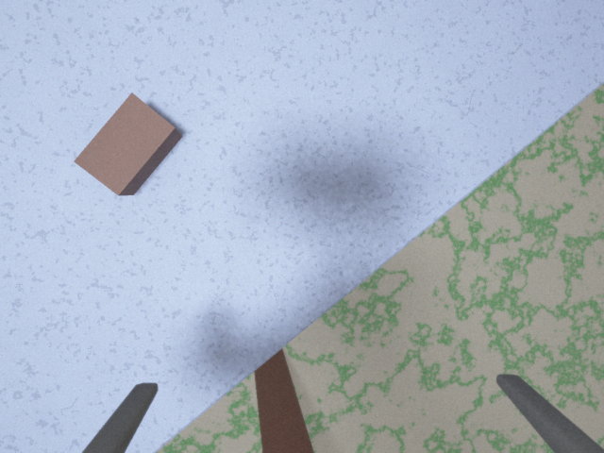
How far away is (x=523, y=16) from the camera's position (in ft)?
0.970

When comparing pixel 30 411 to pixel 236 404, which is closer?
pixel 30 411

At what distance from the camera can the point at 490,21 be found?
0.958 feet

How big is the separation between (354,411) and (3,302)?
1220 millimetres

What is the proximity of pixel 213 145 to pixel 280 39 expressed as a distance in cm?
8.2

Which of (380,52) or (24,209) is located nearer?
(24,209)

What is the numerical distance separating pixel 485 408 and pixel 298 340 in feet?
2.222

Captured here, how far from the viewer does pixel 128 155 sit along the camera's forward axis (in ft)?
0.749

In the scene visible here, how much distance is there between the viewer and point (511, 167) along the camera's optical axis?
4.322 ft

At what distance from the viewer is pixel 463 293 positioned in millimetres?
1325

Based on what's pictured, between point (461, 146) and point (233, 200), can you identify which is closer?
point (233, 200)

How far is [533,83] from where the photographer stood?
0.301m

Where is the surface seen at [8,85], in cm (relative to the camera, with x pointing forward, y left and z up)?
(24.8, 17.5, 8.4)

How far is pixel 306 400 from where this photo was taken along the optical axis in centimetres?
127.0

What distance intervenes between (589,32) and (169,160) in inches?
12.39

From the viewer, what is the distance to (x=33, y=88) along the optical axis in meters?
0.250

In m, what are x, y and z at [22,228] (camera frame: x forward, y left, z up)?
(0.255, 0.172, -0.001)
